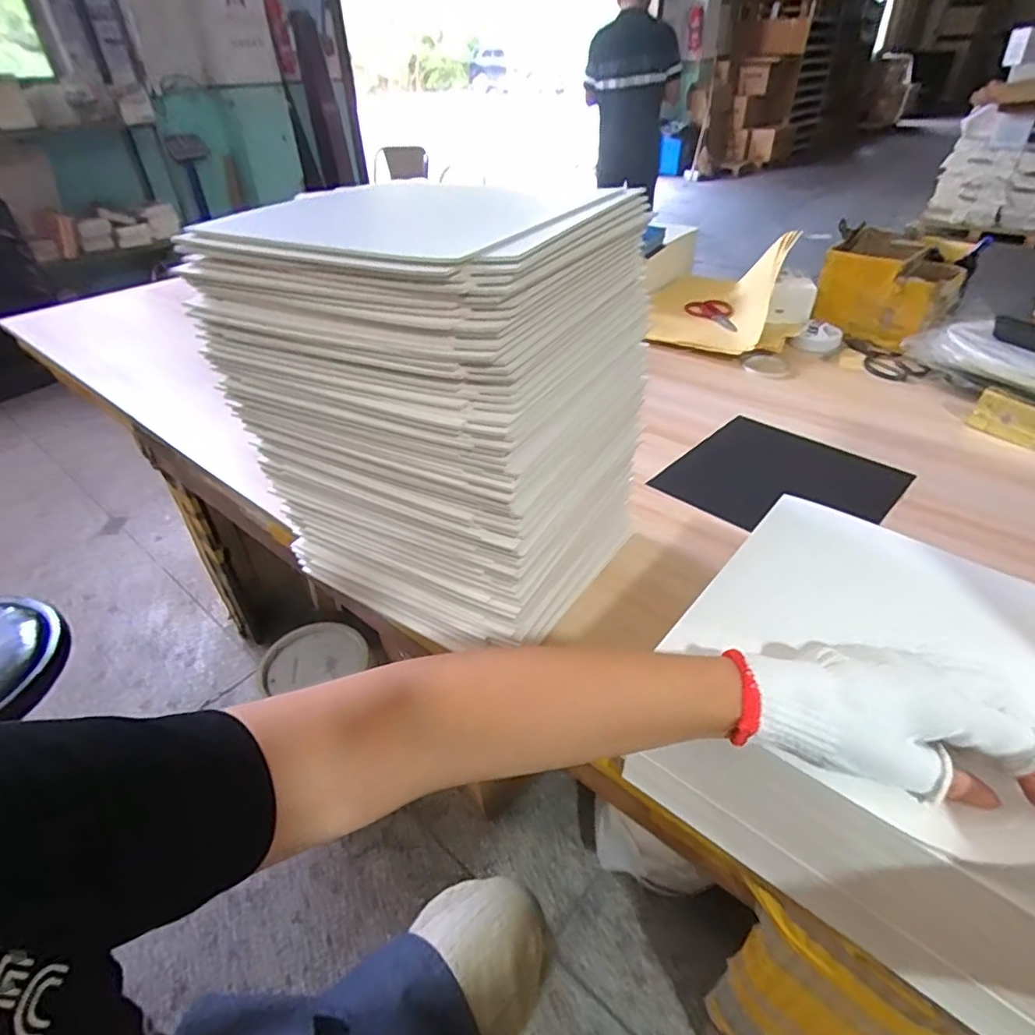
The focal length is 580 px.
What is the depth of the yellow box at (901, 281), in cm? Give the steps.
Opposite edges: (820, 271), (958, 301)
Physical span ≈ 27.7 cm
Span in pixels = √((958 − 820)² + (301 − 271)²) = 141 px
Depth = focal length × physical span ÷ span in pixels = 580 × 27.7 ÷ 141 = 113.9 cm
